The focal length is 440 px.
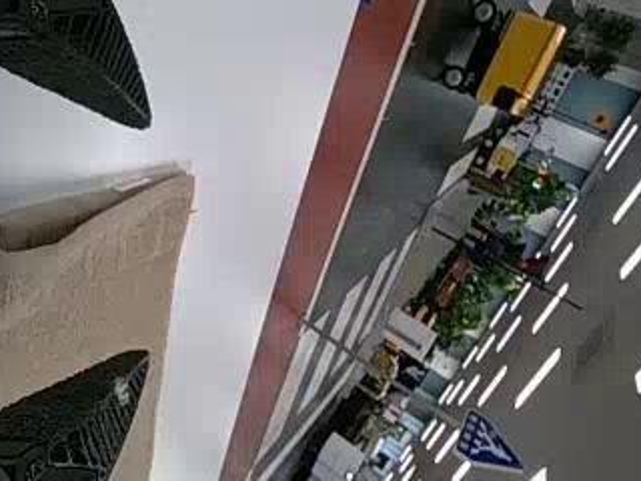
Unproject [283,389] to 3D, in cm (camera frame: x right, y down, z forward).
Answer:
(-40.0, 161.9, 470.7)

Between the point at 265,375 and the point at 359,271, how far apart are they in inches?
65.34

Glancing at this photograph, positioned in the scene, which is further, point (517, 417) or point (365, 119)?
point (517, 417)

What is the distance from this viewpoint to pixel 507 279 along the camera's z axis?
13.518 metres

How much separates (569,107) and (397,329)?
975.9cm

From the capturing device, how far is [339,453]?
838.9 centimetres

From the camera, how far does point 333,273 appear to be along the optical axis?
4.055 meters

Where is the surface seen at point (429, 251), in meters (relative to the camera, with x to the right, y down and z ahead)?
(2.371, 0.239, 9.411)

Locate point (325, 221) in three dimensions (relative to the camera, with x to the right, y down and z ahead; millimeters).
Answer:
(38, -139, 3181)

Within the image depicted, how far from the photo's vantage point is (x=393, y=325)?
8.108m

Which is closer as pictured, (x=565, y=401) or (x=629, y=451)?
(x=629, y=451)

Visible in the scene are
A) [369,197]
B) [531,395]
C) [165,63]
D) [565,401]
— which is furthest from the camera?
[531,395]

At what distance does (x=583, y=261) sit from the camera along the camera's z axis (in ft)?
26.512

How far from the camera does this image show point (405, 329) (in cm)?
804.0

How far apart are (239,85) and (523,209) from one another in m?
9.192

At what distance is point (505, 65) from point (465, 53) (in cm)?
87.4

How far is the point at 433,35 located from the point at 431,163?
2389 millimetres

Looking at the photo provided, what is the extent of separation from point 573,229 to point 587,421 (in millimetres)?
7913

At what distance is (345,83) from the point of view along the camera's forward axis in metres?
2.351

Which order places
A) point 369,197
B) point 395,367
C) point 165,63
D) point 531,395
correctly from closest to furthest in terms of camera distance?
point 165,63
point 369,197
point 531,395
point 395,367

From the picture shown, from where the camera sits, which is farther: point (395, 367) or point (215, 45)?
point (395, 367)

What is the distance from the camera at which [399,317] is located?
8197 millimetres

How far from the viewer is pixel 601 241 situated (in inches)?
302.31
